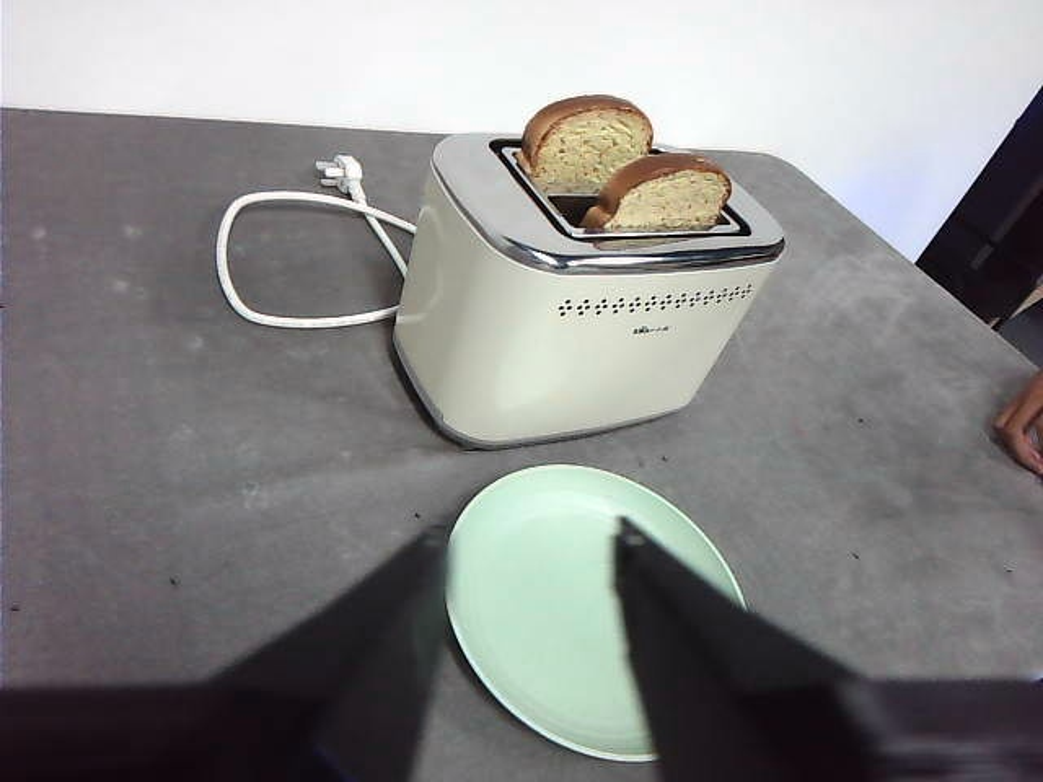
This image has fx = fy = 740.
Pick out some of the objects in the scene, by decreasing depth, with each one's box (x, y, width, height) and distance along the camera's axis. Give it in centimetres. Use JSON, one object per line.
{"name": "bread slice", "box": [517, 94, 135, 100], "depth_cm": 49.3}
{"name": "bread slice", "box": [582, 153, 150, 78], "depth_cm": 45.9}
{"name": "light green plate", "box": [447, 464, 298, 297], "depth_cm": 45.8}
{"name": "white toaster", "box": [394, 134, 390, 314], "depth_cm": 44.6}

